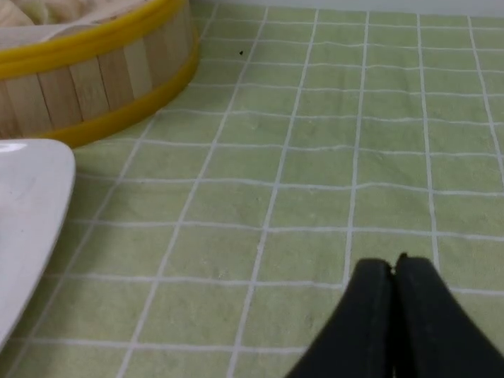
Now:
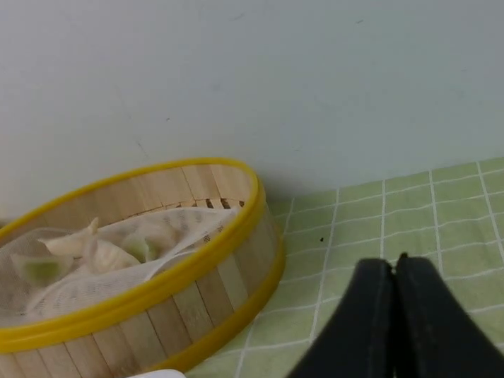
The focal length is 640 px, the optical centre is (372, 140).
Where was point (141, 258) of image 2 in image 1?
[38, 21]
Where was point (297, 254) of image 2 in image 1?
[213, 61]
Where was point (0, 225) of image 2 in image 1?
out of view
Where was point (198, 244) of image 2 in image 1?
[105, 20]
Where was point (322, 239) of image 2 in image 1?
[242, 52]
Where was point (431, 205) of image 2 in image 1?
[362, 45]
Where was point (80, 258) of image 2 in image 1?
out of view
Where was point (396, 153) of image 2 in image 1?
out of view
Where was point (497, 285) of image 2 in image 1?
[413, 134]
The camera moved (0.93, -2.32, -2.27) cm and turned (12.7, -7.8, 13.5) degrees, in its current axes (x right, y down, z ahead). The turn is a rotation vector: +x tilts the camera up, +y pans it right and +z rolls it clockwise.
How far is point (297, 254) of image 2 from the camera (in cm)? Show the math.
Same point in image 1: (213, 61)
Lens distortion: small
With the camera's turn undone = (213, 61) rotated by (-12.7, 7.8, -13.5) degrees = (305, 231)
Parallax in y = 231 − 254 = -23 px
Pixels from centre = 231 − 140 = 91 px
Depth = (focal length × move down − pixels from centre × move ahead) / parallax = (640 × (-2.32) − 91 × (-2.27)) / (-23) = (-1484.8 − (-206.57)) / (-23) = -1278.23 / (-23) = 55.6 cm
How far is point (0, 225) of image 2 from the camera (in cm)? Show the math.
Same point in image 1: out of view, so can't triangulate
Depth ≈ 70.3 cm
